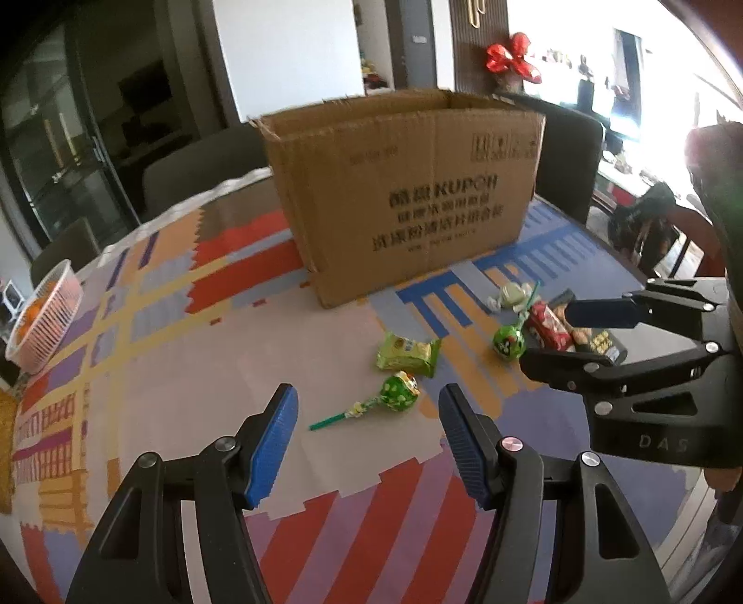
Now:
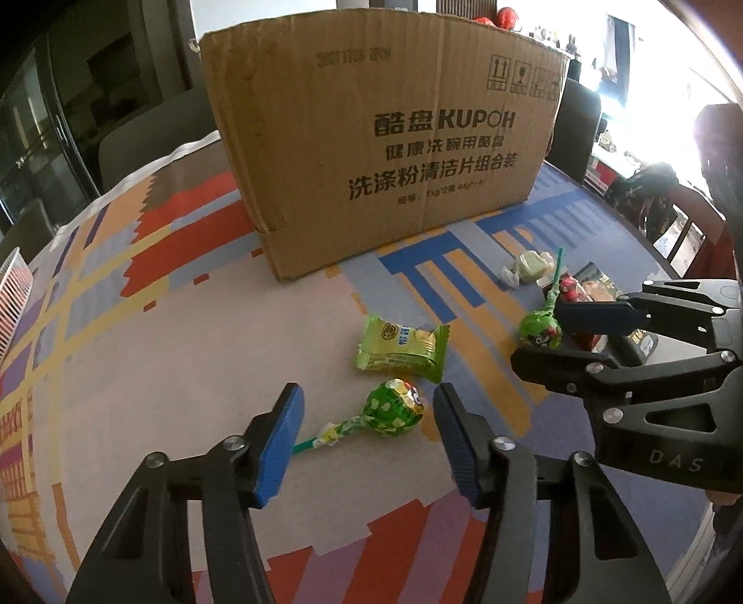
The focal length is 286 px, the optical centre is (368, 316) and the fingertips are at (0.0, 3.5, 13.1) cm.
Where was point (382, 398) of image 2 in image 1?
[392, 383]
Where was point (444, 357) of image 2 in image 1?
[436, 360]
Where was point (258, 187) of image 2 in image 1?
[312, 244]
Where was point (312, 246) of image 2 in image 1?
[347, 282]
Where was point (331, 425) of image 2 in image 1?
[357, 403]
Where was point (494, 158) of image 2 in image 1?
[483, 211]
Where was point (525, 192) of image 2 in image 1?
[515, 233]
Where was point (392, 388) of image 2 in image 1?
[398, 377]
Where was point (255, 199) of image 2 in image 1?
[309, 252]
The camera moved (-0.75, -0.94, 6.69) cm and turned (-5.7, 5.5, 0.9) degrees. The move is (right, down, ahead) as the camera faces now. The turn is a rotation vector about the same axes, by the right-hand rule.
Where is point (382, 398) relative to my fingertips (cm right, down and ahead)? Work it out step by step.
Same point in image 1: (392, 383)
Lens distortion: small
With the camera's turn undone = (392, 383) rotated by (5.7, -5.5, -0.9) degrees = (365, 353)
Disparity in y = 353 - 398 = -45 px
Pixels from centre = 353 - 316 = 37 px
Depth = (focal length * move down - pixels from centre * move ahead) / disparity = (286 * (-0.94) - 37 * 6.69) / (-45) = (-268.84 - 247.53) / (-45) = -516.37 / (-45) = 11.5 cm
Right of the camera = (x - centre x) * depth / focal length = (382 - 368) * 11.5 / 286 = 0.6 cm
Down from the camera = (y - centre y) * depth / focal length = (398 - 316) * 11.5 / 286 = 3.3 cm
Offset = (right, down, depth) - fingertips = (0.6, 3.3, 11.5) - (0.0, 3.5, 13.1) = (0.6, -0.2, -1.6) cm
Between the fingers? yes
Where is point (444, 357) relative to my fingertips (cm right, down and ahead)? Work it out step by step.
Same point in image 1: (436, 360)
Lens distortion: small
With the camera's turn undone = (436, 360) rotated by (5.7, -5.5, -0.9) degrees = (407, 330)
Disparity in x = 407 - 444 = -37 px
Pixels from centre = 407 - 368 = 39 px
Depth = (focal length * move right - pixels from centre * move ahead) / disparity = (286 * (-0.75) - 39 * 6.69) / (-37) = (-214.5 - 260.91) / (-37) = -475.41 / (-37) = 12.8 cm
Right of the camera = (x - centre x) * depth / focal length = (444 - 368) * 12.8 / 286 = 3.4 cm
Down from the camera = (y - centre y) * depth / focal length = (357 - 316) * 12.8 / 286 = 1.8 cm
Offset = (right, down, depth) - fingertips = (3.4, 1.8, 12.8) - (0.0, 3.5, 13.1) = (3.4, -1.7, -0.3) cm
Between the fingers? maybe
